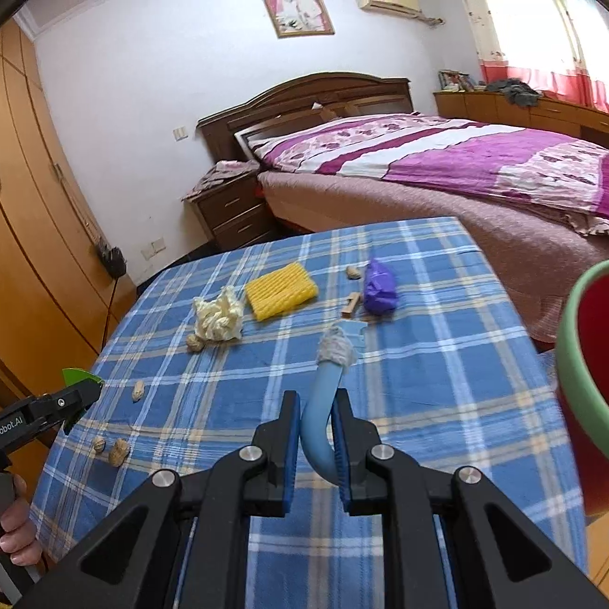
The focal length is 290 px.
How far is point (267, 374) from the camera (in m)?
0.26
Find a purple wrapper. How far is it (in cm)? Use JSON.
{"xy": [380, 285], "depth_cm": 26.8}
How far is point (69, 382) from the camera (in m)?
0.18
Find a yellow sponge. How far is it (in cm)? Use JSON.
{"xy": [278, 291], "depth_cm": 33.3}
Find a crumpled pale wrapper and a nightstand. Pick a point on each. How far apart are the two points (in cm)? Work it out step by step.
Crumpled pale wrapper: at (218, 314), depth ≈ 29.7 cm
Nightstand: at (228, 211), depth ≈ 160.9 cm
Difference across the image ≈ 80.5 cm
Depth difference = 160.9 - 29.7 = 131.2 cm
Distance = sqrt(difference across the image^2 + depth difference^2) = sqrt(80.5^2 + 131.2^2) = 153.9 cm
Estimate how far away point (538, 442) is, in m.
0.14
